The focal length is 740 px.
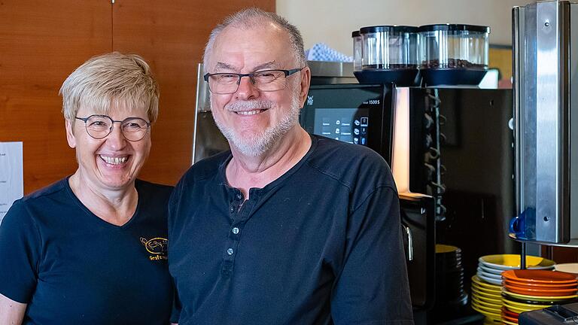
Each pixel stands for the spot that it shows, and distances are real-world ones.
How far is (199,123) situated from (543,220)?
4.41 feet

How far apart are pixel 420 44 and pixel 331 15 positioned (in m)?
1.28

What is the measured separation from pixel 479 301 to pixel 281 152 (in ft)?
2.44

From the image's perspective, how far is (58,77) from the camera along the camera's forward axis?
2.43 metres

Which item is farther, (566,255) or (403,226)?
(566,255)

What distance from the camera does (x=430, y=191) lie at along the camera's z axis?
1934 mm

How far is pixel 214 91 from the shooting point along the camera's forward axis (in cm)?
153

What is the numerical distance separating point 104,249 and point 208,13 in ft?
4.51

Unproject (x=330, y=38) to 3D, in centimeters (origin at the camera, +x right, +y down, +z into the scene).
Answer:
(19, -56, 335)

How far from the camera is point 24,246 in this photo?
1615 millimetres

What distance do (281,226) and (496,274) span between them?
0.71m

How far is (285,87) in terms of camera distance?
1.50 m

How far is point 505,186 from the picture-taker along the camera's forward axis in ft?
6.65

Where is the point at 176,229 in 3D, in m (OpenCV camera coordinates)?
(-0.25, 0.15, 1.62)

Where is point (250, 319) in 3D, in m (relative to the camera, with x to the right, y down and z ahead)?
(-0.07, 0.30, 1.40)

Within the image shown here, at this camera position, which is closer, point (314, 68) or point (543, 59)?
point (543, 59)

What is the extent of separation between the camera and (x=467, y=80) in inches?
82.2

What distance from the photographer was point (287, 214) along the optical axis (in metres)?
1.44

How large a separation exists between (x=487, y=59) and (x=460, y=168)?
39cm

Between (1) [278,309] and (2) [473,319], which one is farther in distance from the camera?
(2) [473,319]

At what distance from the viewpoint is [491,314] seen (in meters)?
1.87

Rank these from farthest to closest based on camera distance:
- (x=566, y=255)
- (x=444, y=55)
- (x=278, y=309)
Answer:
(x=566, y=255) → (x=444, y=55) → (x=278, y=309)

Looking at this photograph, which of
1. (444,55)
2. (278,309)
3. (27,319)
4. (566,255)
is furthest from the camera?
(566,255)
